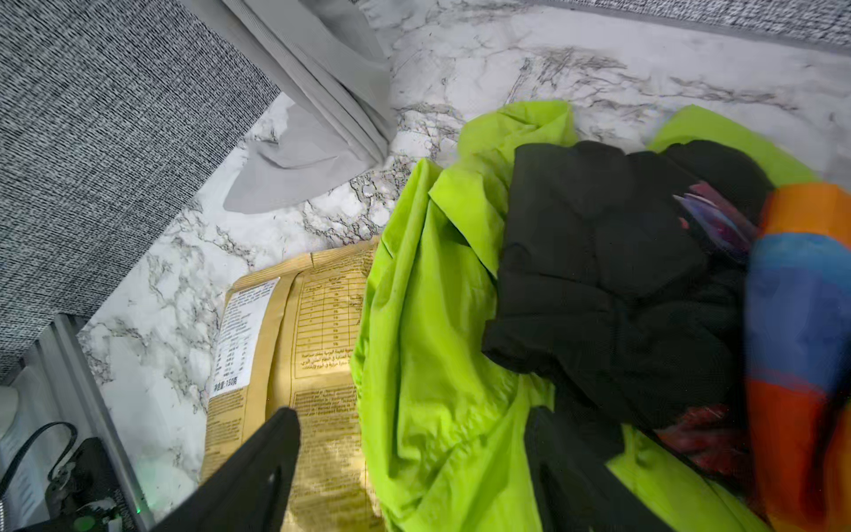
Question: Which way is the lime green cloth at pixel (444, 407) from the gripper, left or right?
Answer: Right

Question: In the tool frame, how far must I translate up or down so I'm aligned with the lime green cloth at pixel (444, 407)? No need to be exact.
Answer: Down 6 cm

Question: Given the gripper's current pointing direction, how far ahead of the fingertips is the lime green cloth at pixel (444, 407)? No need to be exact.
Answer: Roughly 5 cm

